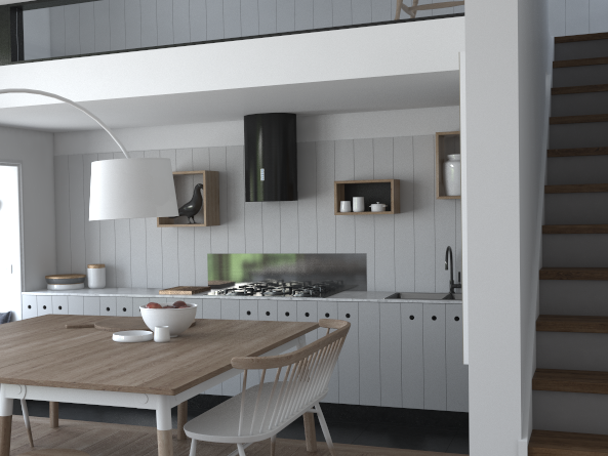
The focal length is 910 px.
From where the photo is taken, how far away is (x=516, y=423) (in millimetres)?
3326

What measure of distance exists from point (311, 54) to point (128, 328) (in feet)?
6.22

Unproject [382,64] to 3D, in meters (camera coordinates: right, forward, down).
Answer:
(0.43, 5.21, -0.92)

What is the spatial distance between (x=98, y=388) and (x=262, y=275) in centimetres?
400

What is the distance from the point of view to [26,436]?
18.4 feet

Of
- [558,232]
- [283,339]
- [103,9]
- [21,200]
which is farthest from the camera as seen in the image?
[21,200]

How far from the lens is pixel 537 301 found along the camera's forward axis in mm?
3996

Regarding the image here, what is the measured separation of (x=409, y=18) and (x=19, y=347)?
2.76m

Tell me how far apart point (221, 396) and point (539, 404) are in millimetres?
3782

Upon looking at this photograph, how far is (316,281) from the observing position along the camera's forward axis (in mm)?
7339

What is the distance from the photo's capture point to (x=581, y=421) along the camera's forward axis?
11.6 ft

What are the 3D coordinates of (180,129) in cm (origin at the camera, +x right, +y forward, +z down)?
(-105, 765, -84)

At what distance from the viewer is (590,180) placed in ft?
15.9

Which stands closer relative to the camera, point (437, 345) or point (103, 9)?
point (103, 9)

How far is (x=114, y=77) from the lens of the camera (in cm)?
570

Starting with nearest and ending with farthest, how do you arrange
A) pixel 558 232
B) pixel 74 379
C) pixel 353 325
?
1. pixel 74 379
2. pixel 558 232
3. pixel 353 325

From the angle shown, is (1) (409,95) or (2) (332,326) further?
(1) (409,95)

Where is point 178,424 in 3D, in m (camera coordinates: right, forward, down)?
(-0.77, 5.55, 1.22)

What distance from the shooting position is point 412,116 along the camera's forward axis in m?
7.10

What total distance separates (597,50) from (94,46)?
3132 millimetres

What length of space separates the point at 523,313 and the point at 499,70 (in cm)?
89

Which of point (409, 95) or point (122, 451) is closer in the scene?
point (122, 451)

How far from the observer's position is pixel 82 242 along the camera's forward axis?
7951mm
